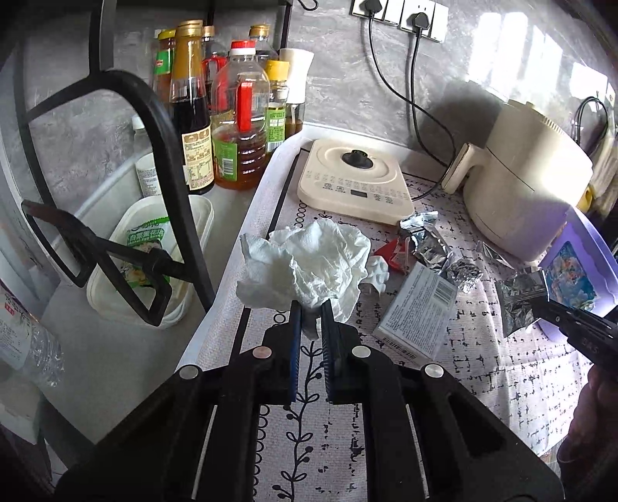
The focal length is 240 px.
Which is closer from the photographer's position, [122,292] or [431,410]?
[431,410]

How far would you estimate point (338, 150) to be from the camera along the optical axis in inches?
16.64

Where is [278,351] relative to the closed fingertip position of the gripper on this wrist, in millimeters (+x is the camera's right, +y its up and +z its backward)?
(-10, -2, 53)

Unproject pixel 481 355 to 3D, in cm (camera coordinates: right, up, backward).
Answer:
(20.0, -12.4, -19.8)

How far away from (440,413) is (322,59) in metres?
0.503

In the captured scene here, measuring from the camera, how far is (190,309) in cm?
20.1

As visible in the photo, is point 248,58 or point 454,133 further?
point 454,133

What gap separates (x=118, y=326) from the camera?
169mm

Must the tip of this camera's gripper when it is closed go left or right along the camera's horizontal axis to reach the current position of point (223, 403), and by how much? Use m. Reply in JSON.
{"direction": "left", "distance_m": 0.022}

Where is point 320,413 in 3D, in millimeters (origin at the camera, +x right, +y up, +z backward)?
(9, -133, -157)

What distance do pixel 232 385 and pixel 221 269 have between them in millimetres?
199

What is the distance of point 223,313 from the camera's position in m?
0.185

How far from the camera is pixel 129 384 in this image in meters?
0.137

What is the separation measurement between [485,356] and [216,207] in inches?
15.52

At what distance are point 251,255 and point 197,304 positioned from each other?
0.122 m

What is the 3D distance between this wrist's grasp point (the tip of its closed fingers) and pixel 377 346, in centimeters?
11.5

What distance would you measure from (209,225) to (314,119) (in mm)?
328

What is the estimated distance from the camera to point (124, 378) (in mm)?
139

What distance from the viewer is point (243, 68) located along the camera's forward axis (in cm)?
22.6

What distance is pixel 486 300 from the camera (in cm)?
25.1

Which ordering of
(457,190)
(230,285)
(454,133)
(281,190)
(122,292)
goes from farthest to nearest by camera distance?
(457,190) → (454,133) → (281,190) → (230,285) → (122,292)

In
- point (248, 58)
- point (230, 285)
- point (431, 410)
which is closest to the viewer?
point (431, 410)

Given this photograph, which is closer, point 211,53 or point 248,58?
point 248,58

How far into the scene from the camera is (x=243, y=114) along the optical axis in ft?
0.858

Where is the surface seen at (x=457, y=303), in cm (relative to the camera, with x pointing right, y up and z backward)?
(18.6, -7.0, -24.9)

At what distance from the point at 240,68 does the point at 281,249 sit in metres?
0.254

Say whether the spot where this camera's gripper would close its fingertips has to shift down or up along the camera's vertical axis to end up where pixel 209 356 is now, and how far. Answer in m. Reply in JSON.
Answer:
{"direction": "down", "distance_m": 0.055}
